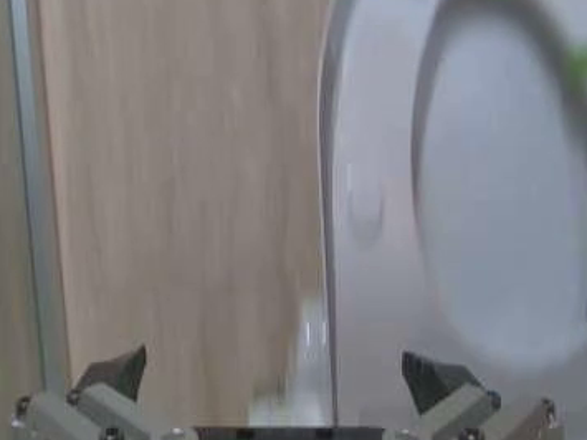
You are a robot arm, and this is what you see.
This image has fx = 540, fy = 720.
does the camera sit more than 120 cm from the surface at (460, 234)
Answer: No
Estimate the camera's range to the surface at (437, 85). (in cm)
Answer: Approximately 59.2 cm
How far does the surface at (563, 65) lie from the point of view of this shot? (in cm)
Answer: Approximately 57.6 cm
